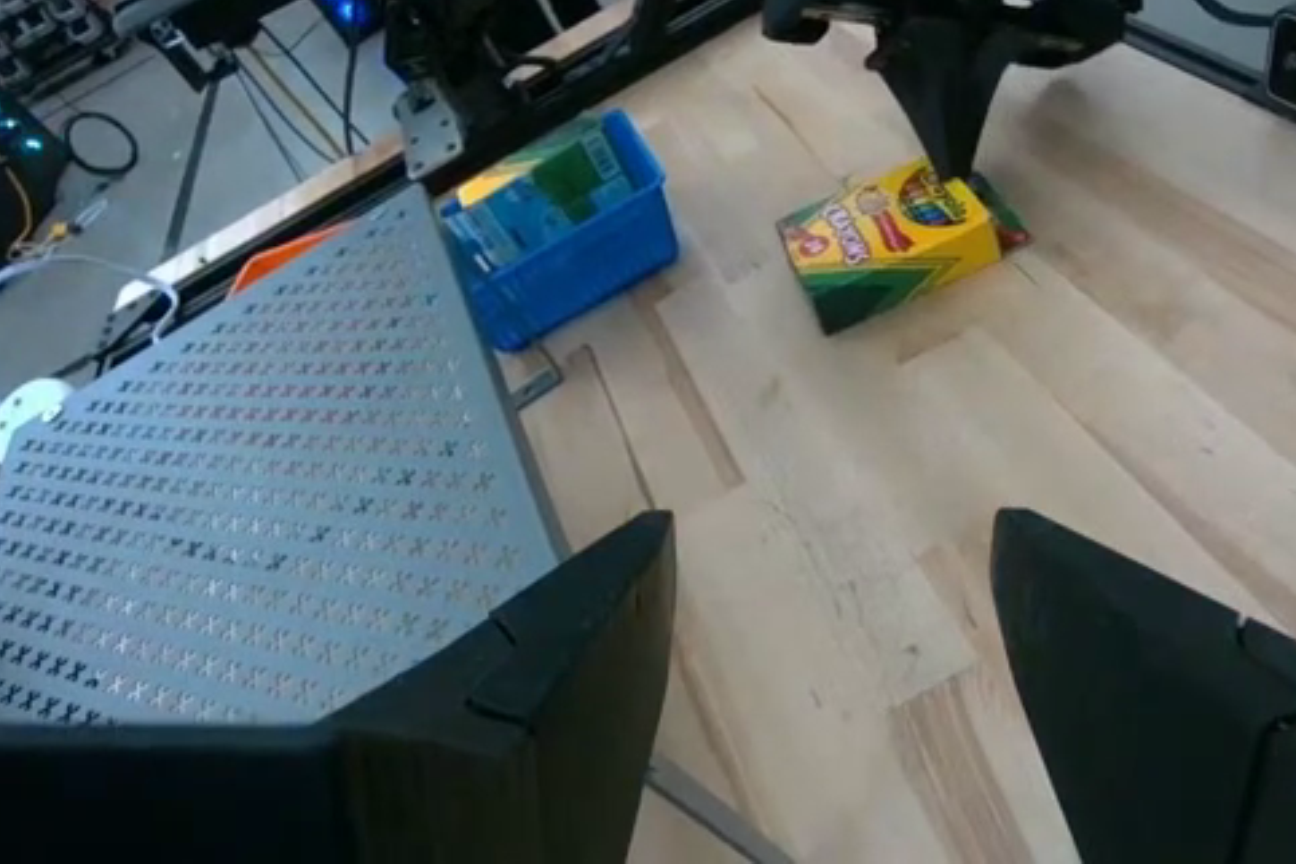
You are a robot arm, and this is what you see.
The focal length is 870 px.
Query: Suppose a robot must pull the box near (886,242), not push it, so it lines up with the image centre. Which side of the box near (886,242) should the gripper hold, left or right?
Result: left
Query: Would a gripper nudging the box near (886,242) straight to the image's vertical midline push it left or right?
Result: left
